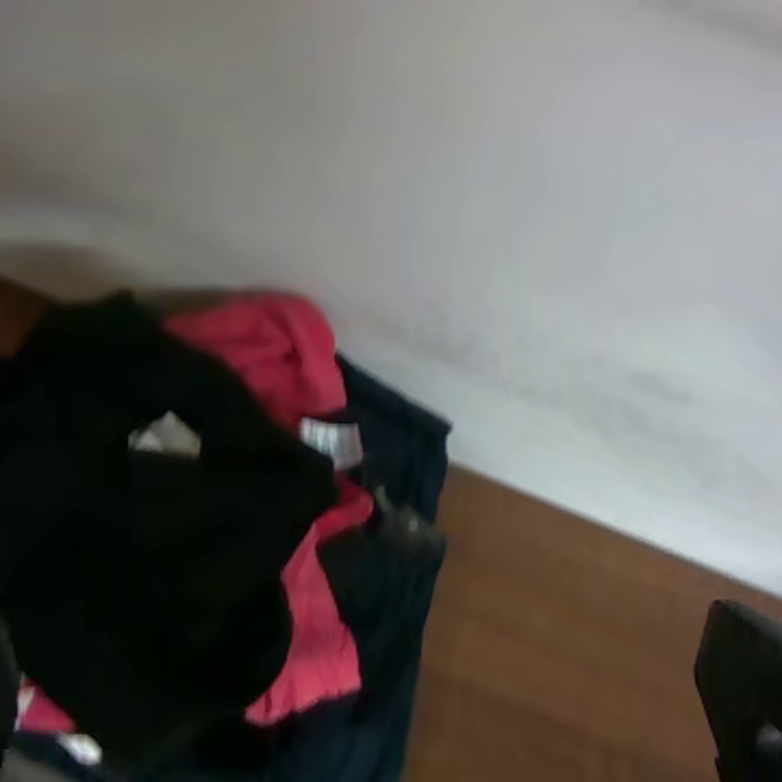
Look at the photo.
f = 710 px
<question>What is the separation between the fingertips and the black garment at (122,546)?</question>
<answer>24.9 cm.</answer>
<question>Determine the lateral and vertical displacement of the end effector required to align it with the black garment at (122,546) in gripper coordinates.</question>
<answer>10.7 cm to the left and 12.9 cm down.</answer>
